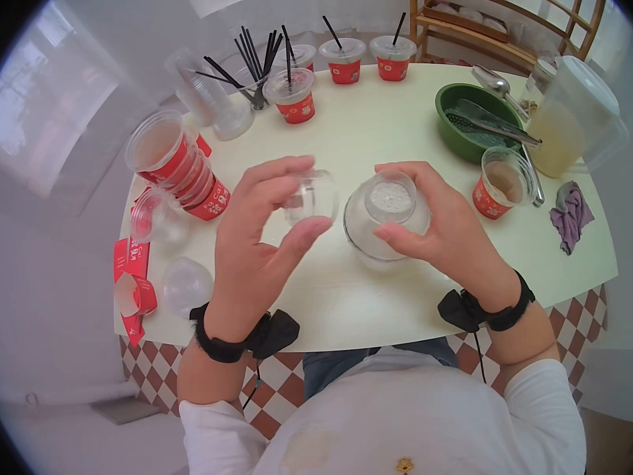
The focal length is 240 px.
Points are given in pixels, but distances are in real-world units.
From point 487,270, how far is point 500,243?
209 mm

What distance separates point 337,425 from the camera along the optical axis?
198 millimetres

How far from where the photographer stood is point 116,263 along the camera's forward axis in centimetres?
46.8

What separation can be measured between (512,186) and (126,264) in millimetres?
811

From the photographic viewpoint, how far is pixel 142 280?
394 millimetres

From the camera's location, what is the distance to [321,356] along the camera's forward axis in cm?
46.7

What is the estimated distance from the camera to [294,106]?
411mm

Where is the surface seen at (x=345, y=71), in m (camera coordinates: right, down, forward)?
(0.054, -0.351, 0.425)

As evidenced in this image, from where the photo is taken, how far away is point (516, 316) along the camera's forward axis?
17.6 centimetres

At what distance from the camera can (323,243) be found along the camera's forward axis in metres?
0.33

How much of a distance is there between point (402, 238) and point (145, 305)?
46.0 centimetres

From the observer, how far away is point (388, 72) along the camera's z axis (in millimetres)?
423

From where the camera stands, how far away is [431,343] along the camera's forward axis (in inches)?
17.14

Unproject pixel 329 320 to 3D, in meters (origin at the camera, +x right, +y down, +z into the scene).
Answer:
(0.018, 0.117, 0.332)

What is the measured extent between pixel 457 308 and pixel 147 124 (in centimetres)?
46.3

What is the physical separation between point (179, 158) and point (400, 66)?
0.47 metres

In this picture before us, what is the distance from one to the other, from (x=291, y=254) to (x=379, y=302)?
216 mm

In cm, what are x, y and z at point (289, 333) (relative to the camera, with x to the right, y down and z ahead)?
(-2.7, 9.3, 22.5)
